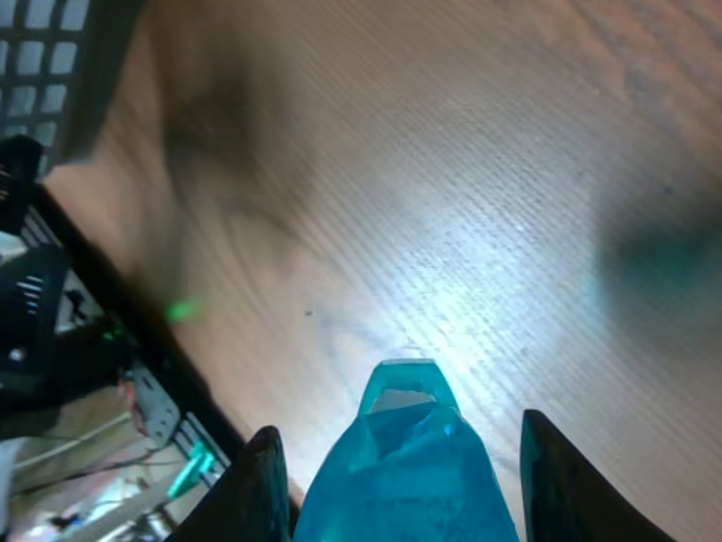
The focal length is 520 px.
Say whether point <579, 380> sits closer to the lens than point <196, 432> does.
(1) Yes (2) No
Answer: 1
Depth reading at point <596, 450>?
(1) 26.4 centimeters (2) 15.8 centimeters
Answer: 1
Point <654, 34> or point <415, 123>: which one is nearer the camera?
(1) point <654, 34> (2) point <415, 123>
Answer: 1
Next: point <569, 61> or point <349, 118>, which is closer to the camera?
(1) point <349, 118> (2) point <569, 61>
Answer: 2
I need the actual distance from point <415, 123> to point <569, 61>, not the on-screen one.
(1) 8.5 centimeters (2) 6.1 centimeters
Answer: 1
